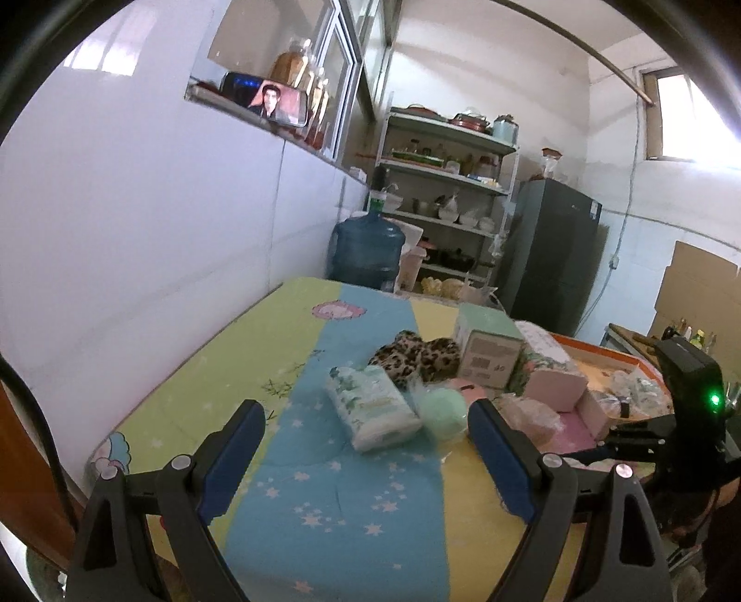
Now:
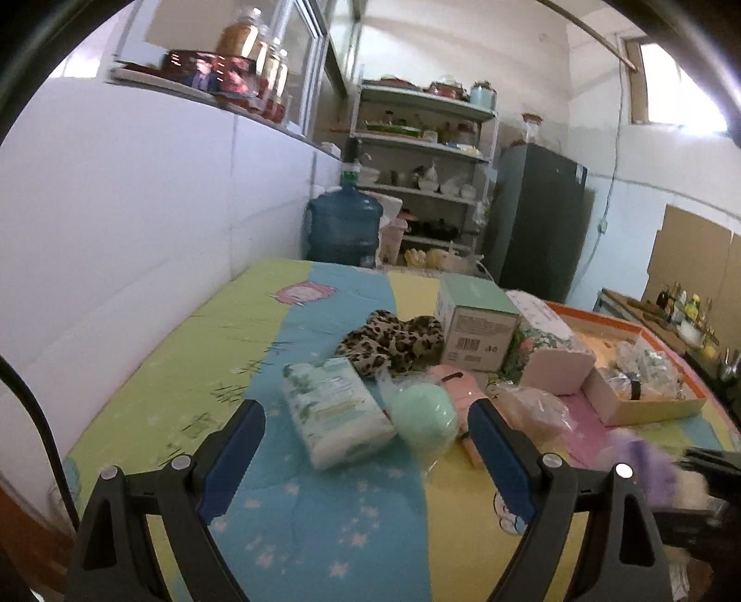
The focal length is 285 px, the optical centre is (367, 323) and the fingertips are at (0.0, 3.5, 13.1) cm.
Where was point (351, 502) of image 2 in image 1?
[383, 478]
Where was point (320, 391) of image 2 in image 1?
[362, 389]
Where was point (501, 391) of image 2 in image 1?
[506, 402]
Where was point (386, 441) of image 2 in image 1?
[413, 431]
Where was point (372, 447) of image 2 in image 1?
[402, 435]
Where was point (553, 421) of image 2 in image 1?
[547, 424]
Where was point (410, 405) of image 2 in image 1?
[434, 403]
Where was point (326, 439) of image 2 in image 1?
[367, 425]
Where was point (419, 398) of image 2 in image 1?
[441, 398]
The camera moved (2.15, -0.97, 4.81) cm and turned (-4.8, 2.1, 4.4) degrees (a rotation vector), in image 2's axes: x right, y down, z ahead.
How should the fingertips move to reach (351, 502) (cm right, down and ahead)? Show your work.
In image 1: (383, 478)
Lens distortion: too large to triangulate
Estimated depth ≈ 13.8 cm
Right of the camera ≈ -0.9 cm
Down from the camera ≈ 10.1 cm
From the fingertips = (right, down, depth) - fingertips = (-0.9, 10.1, 13.8) - (0.0, 3.5, 13.1) = (-0.9, 6.6, 0.7) cm
Is that point where the fingertips would close? no
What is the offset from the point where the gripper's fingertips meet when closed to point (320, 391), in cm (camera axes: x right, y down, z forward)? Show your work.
In image 1: (362, 389)
Lens distortion: small
Without the rotation = (362, 389) rotated by (4.8, -2.1, -4.4) degrees = (356, 365)
Shift in x = 356 - 320 = 36 px
Pixels from centre = 356 - 367 = -11 px
Depth = (focal length × move right - pixels from centre × move ahead) / shift = (285 × 2.15 - (-11) × 4.81) / 36 = (612.75 - (-52.91)) / 36 = 665.66 / 36 = 18.5 cm
Right of the camera ≈ -3.2 cm
Down from the camera ≈ 4.5 cm
From the fingertips = (right, down, depth) - fingertips = (-3.2, 4.5, 18.5) - (0.0, 3.5, 13.1) = (-3.2, 1.0, 5.4) cm
Is that point where the fingertips would close? no
